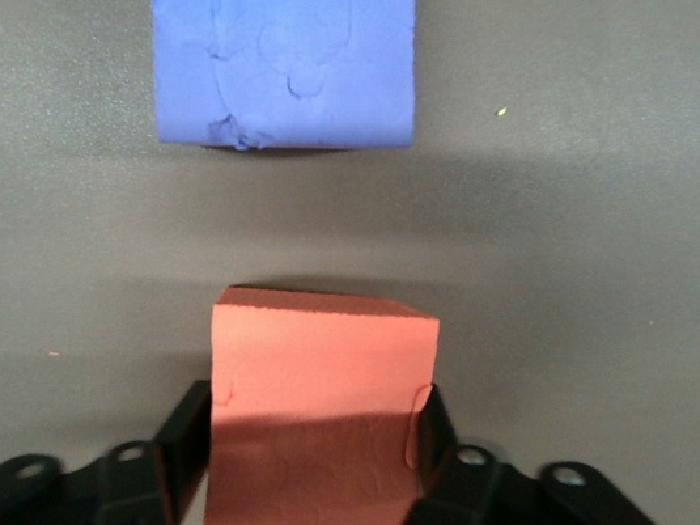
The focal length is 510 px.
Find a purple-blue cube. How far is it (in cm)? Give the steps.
Pixel: (285, 11)
Endpoints: (155, 30), (412, 30)
Size in pixels = 412 - 155 = 257 px
True size ≈ 6.0 cm
Distance from the camera = focal length · true size / size in pixels = 510 · 6.0 / 257 = 11.9 cm
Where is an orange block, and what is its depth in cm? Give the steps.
Pixel: (323, 377)
Endpoints: (212, 414), (414, 422)
Size in pixels = √((414 - 212)² + (422 - 414)²) = 202 px
True size ≈ 5.6 cm
Distance from the camera = focal length · true size / size in pixels = 510 · 5.6 / 202 = 14.1 cm
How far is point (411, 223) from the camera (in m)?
0.189
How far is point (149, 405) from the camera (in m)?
0.186
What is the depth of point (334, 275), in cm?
18.8
